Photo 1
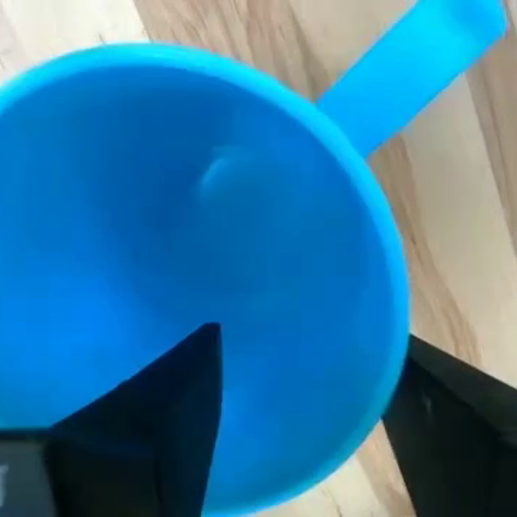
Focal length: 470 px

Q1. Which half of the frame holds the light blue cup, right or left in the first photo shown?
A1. Left.

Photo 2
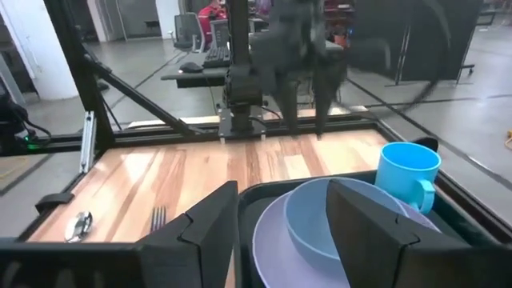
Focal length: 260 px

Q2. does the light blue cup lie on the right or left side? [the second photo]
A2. Right.

